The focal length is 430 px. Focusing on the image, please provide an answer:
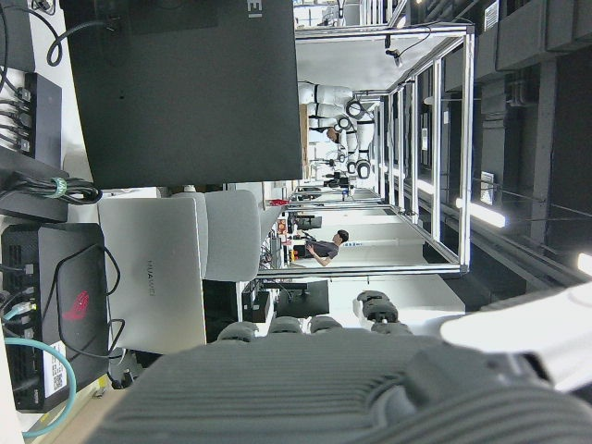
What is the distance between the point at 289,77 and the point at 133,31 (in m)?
0.243

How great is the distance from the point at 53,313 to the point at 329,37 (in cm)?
146.1

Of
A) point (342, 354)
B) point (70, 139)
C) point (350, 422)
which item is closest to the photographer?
point (350, 422)

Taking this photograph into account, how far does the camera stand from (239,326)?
14.8cm

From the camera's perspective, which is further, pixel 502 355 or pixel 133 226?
pixel 133 226

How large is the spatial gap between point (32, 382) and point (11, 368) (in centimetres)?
3.3

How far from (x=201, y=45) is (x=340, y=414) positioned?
0.661 m

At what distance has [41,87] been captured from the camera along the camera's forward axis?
616mm

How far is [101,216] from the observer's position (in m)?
0.755

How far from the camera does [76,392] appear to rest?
2.110 feet

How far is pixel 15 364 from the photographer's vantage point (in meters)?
0.574

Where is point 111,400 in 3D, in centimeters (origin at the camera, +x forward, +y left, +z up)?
(77.1, 33.5, -31.5)

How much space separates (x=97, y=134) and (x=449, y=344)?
0.717m

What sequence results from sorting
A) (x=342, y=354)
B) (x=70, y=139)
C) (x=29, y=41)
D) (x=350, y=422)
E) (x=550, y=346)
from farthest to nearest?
(x=70, y=139) → (x=29, y=41) → (x=550, y=346) → (x=342, y=354) → (x=350, y=422)

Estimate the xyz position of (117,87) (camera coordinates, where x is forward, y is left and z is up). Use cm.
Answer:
(66.8, 27.9, 21.5)

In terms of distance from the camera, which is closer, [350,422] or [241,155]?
[350,422]

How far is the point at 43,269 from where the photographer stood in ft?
1.976

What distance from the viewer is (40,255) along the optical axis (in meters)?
0.596

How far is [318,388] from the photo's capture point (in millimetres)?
91

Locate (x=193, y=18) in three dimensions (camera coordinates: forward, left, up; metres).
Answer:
(0.639, 0.154, 0.308)

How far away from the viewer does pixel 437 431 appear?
0.218 ft

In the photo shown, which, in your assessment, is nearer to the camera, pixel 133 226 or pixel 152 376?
pixel 152 376

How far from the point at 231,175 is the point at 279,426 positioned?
25.36 inches
